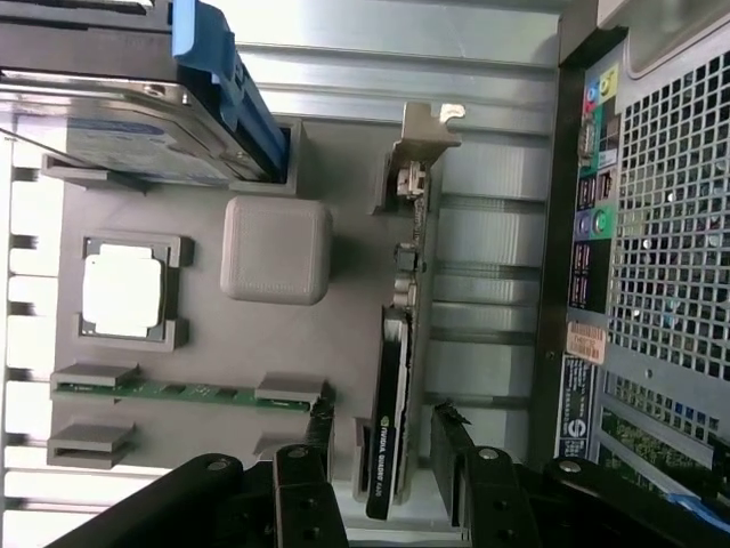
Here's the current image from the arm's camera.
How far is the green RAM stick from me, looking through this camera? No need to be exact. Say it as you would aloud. twenty-four centimetres
